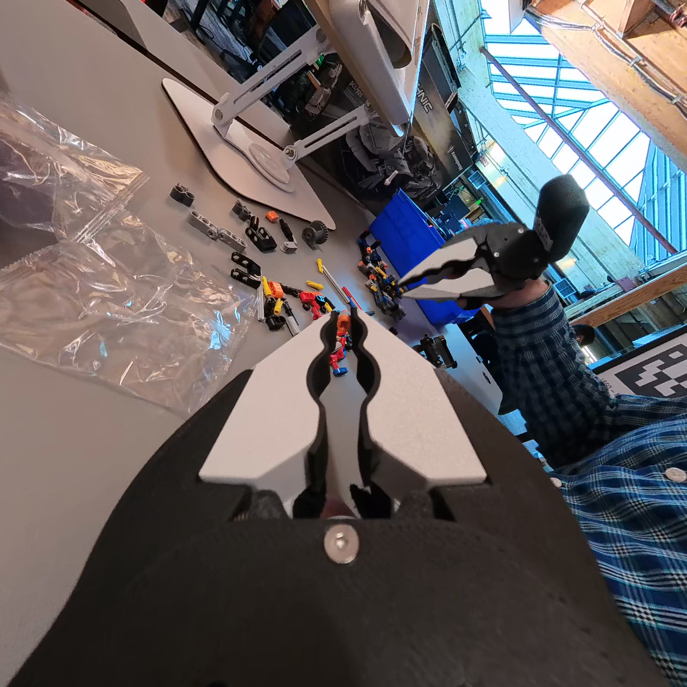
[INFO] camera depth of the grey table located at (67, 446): 10.4 cm
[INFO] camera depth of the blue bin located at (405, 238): 60.8 cm
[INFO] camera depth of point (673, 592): 17.4 cm
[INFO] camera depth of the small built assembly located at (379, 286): 45.5 cm
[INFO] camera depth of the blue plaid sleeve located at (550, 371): 40.0 cm
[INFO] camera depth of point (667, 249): 457.5 cm
